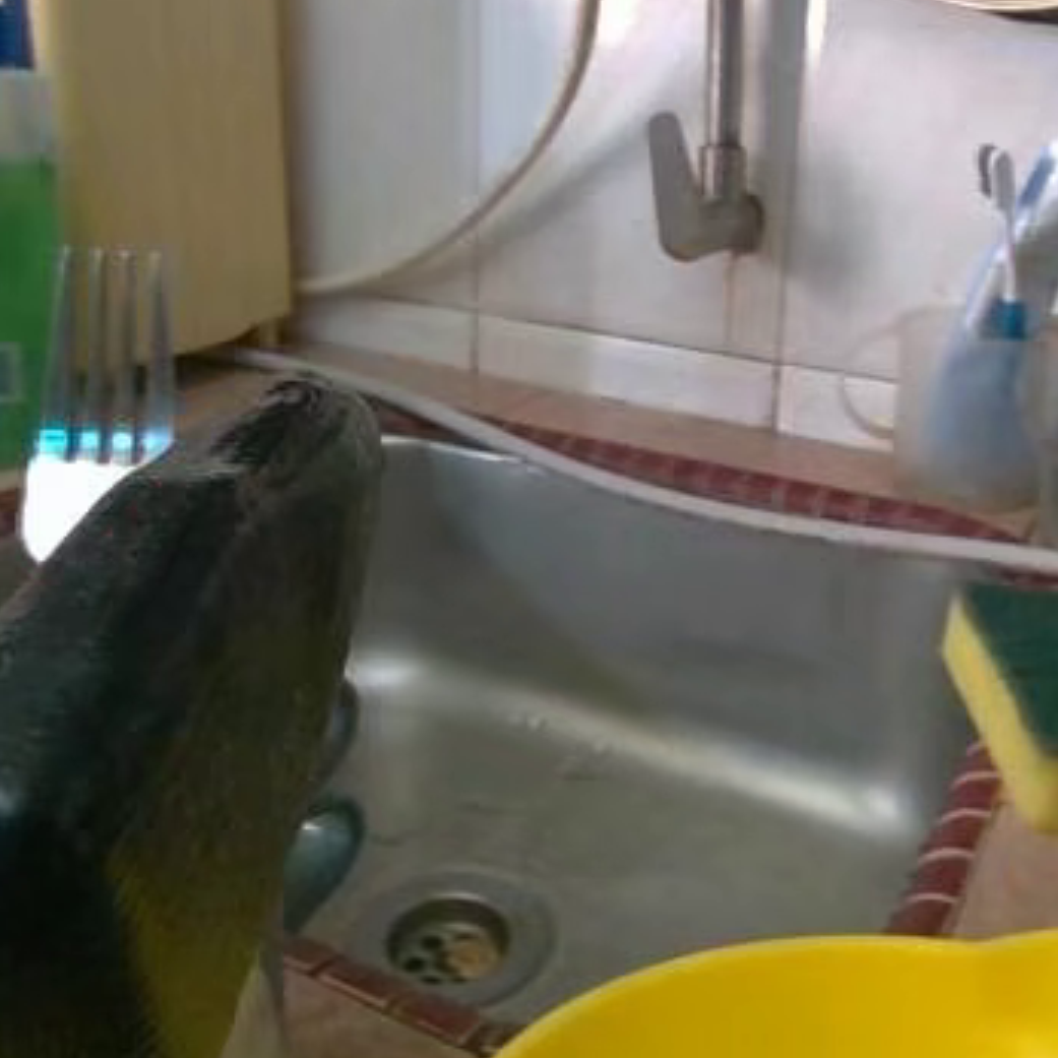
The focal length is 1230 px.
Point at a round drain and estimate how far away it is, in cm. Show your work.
Location: (446, 940)
Edges: (388, 942), (507, 942)
Size in the image = 507 - 388 = 119 px
Real size ≈ 5.0 cm
Depth = focal length × real size / size in the image = 1230 × 5.0 / 119 = 51.7 cm
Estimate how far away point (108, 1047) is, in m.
0.06
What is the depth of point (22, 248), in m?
0.53
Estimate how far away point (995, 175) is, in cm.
47.7
